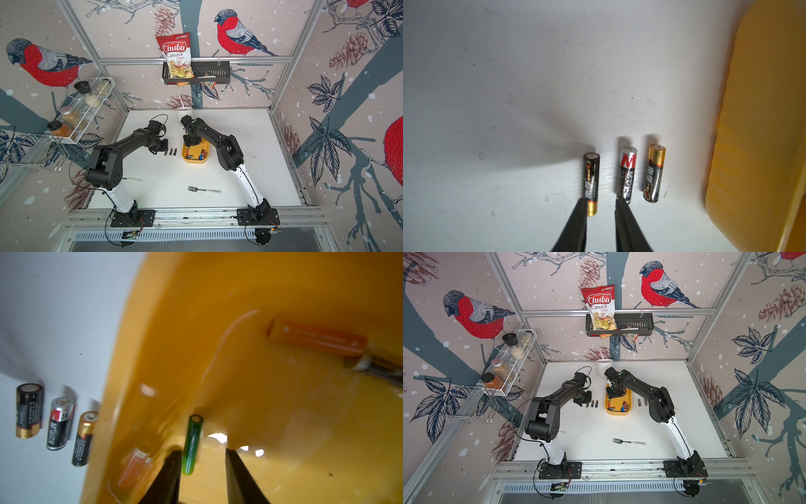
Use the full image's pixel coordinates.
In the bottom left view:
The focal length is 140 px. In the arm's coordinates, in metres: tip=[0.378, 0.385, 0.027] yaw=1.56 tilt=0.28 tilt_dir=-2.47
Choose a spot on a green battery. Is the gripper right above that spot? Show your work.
Green battery: pixel (192, 444)
Spot straight below the gripper: (204, 444)
Error right in the picture ≈ -0.008 m
Error up in the picture ≈ 0.005 m
Picture right, in the arm's axes = (cos(yaw), sin(yaw)) = (cos(1.56), sin(1.56)) = (0.011, 1.000)
Picture up, in the arm's axes = (-sin(yaw), cos(yaw)) = (-1.000, 0.011)
Move = error right * picture right + error up * picture up = -0.008 * (0.011, 1.000) + 0.005 * (-1.000, 0.011) = (-0.005, -0.008) m
Goal = tip + move = (0.378, 0.385) + (-0.005, -0.008) = (0.373, 0.377) m
Distance to move = sqrt((-0.005)^2 + (-0.008)^2) = 0.009 m
Lined up (within 0.02 m)? 0.009 < 0.02, so yes
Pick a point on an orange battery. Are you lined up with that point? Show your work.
Orange battery: pixel (316, 339)
Spot straight below the gripper: (204, 444)
Error right in the picture ≈ 0.057 m
Error up in the picture ≈ 0.073 m
Picture right, in the arm's axes = (cos(yaw), sin(yaw)) = (cos(1.56), sin(1.56)) = (0.011, 1.000)
Picture up, in the arm's axes = (-sin(yaw), cos(yaw)) = (-1.000, 0.011)
Move = error right * picture right + error up * picture up = 0.057 * (0.011, 1.000) + 0.073 * (-1.000, 0.011) = (-0.072, 0.058) m
Goal = tip + move = (0.378, 0.385) + (-0.072, 0.058) = (0.306, 0.443) m
Distance to move = sqrt((-0.072)^2 + 0.058^2) = 0.092 m
Lined up (within 0.02 m)? 0.092 >= 0.02, so no
